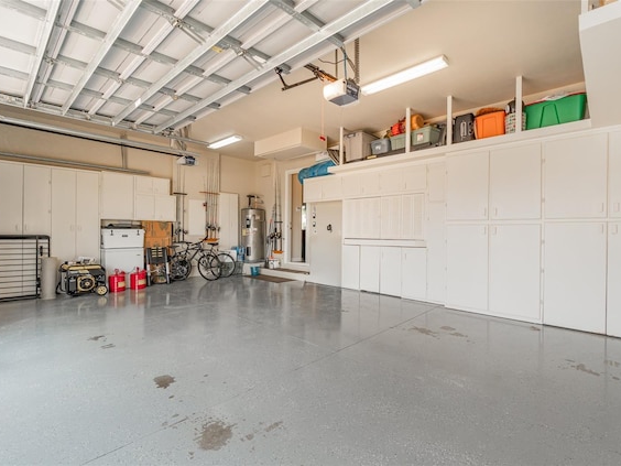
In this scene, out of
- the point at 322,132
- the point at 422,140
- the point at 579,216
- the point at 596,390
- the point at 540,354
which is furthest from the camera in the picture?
the point at 322,132

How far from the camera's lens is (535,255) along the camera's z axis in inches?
160

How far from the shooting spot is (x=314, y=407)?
2.14 metres

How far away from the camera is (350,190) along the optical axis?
6.46 m

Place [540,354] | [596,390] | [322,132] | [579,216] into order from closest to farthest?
[596,390] < [540,354] < [579,216] < [322,132]

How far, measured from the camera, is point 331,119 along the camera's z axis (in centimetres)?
575

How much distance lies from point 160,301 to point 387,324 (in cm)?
381

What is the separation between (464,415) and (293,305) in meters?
3.29

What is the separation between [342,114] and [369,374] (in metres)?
4.39

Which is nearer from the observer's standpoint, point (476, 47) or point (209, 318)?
point (476, 47)

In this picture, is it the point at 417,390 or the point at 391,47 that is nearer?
the point at 417,390

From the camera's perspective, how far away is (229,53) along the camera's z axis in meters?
3.36

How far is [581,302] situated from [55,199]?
28.2ft

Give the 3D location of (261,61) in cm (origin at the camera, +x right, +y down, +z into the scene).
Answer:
(-53, -186, 335)

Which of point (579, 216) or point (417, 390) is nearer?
point (417, 390)

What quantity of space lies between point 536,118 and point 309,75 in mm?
3101

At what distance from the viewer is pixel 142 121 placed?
17.8ft

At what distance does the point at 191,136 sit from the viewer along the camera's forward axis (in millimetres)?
6955

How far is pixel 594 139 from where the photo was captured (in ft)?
12.0

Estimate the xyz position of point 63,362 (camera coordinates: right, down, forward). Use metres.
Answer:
(-2.27, 1.20, 2.89)

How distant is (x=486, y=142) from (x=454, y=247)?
1615mm

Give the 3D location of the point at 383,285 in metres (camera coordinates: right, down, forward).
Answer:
(1.41, 1.01, 5.88)

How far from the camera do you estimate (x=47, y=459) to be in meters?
1.67
